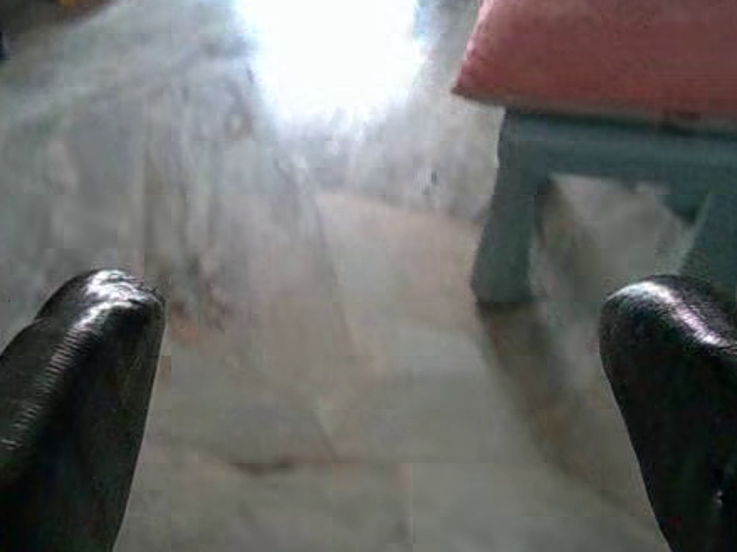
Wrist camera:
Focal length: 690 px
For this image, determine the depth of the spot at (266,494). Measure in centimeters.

84.2

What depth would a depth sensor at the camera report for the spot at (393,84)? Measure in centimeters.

134.8

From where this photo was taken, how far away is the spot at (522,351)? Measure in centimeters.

91.8

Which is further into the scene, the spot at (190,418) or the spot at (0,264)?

spot at (0,264)

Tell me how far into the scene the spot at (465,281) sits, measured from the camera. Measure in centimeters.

100.1

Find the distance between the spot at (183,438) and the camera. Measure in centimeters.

88.9

